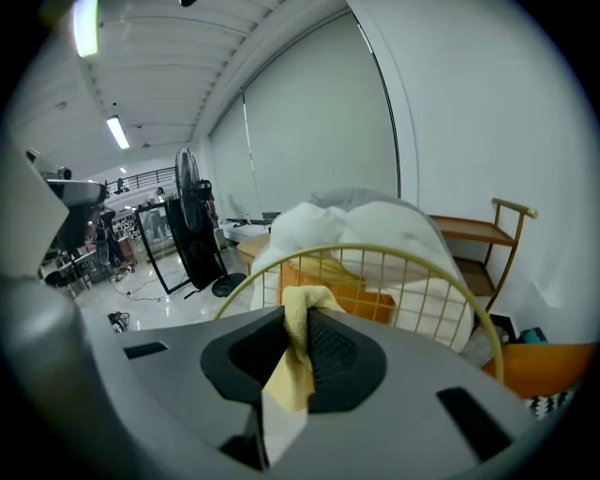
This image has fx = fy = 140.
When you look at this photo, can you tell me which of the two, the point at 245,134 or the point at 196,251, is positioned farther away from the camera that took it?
point at 245,134
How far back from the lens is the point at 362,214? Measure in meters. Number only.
0.32
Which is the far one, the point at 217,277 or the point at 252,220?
point at 252,220
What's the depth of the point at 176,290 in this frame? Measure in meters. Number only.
1.34
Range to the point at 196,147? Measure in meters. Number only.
2.76
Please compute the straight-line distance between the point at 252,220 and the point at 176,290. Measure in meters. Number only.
1.51
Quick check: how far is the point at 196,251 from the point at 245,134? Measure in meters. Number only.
1.70
